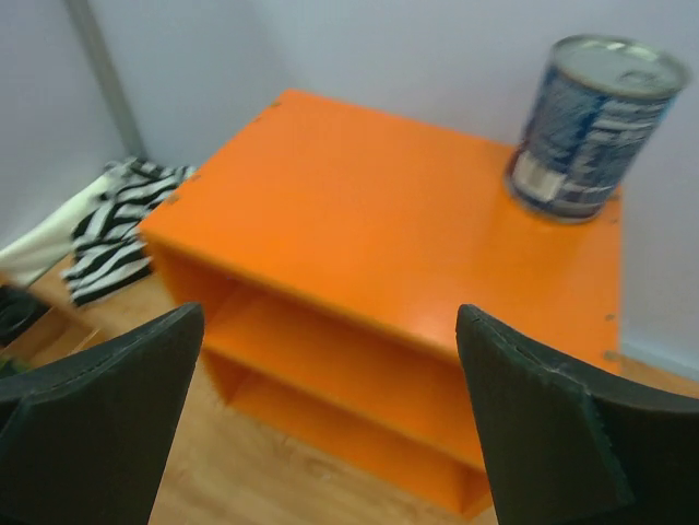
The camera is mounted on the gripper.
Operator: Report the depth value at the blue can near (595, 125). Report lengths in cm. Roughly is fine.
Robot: 28 centimetres
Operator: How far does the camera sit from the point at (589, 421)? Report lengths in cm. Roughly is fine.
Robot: 7 centimetres
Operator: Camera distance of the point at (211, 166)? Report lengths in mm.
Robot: 372 millimetres
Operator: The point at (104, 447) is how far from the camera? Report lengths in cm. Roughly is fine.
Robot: 9 centimetres
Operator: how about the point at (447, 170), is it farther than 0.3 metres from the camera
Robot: Yes
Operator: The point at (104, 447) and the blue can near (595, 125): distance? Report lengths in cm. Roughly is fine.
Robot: 31 centimetres
